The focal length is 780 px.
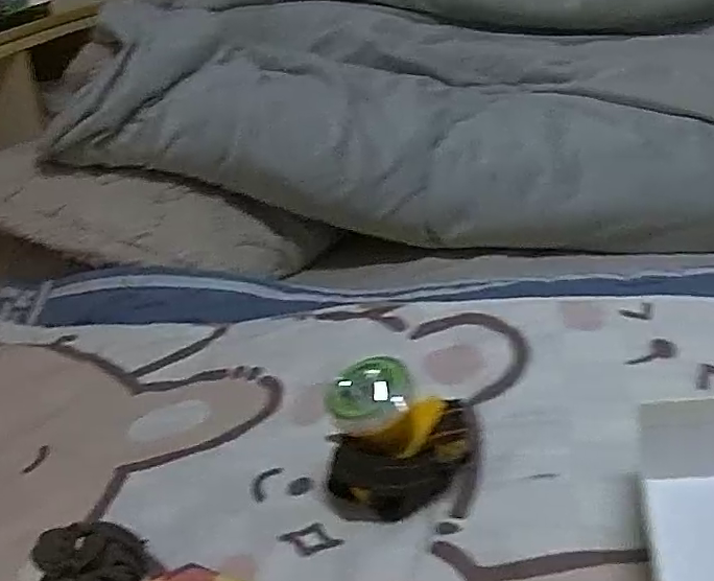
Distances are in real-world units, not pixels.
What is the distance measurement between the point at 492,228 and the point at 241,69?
31.9 cm

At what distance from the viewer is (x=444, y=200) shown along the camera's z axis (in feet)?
2.515

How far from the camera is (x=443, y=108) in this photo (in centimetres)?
81.6

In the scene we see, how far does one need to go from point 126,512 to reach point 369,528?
6.71 inches

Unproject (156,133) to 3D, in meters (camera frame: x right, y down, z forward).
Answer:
(-0.201, -0.163, 0.755)

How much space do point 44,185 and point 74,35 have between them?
1.982 feet

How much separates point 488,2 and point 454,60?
0.515 ft

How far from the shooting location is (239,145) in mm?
766

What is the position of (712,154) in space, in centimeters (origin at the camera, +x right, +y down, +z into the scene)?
(34.2, -14.9, 70.9)

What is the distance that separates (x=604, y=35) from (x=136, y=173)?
61.9 centimetres

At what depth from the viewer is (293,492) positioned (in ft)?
1.550

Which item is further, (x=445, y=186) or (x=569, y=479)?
(x=445, y=186)

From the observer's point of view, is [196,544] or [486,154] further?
[486,154]

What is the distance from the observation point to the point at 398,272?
797 mm

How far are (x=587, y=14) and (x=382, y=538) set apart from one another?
79.6cm

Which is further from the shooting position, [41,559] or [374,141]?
[374,141]

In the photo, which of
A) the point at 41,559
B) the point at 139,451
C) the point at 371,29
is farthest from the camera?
the point at 371,29

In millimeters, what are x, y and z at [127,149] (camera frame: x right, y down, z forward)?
(-231, -149, 758)

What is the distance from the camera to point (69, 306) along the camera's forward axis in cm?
73.3

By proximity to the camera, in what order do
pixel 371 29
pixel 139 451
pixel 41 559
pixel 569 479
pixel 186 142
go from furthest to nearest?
pixel 371 29 > pixel 186 142 > pixel 139 451 > pixel 569 479 > pixel 41 559

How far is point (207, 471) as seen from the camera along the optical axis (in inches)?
20.04

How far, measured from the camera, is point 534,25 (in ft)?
3.193

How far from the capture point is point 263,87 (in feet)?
2.628
